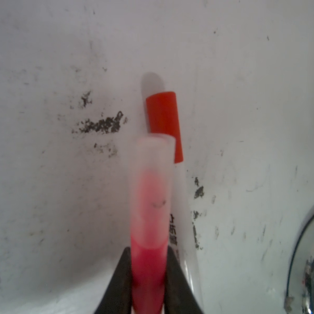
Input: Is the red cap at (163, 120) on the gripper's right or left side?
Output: right
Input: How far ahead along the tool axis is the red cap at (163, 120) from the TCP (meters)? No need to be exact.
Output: 0.04
